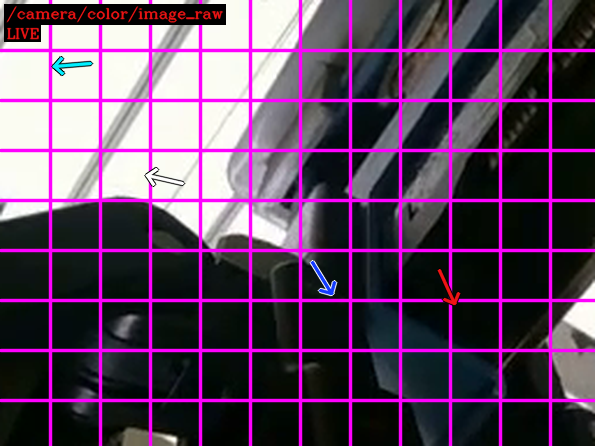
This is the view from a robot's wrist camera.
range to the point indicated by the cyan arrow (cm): 26.7
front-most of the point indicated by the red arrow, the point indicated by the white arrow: point indicated by the red arrow
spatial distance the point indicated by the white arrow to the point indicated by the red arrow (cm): 16.6
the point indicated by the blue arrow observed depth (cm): 11.9
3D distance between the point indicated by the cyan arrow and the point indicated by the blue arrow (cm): 17.3
